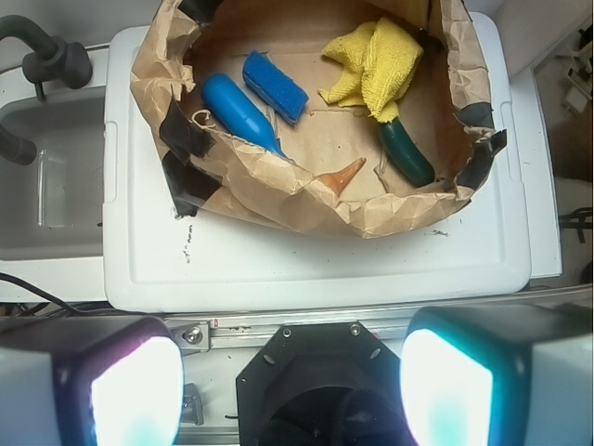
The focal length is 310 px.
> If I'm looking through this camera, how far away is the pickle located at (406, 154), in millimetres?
278 mm or so.
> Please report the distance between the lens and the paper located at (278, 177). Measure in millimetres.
The camera is 185 mm from the paper located at (278, 177).
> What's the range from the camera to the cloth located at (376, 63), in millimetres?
It's roughly 258 mm from the lens.
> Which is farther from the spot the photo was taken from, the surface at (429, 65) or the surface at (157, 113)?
The surface at (429, 65) sits farther back.
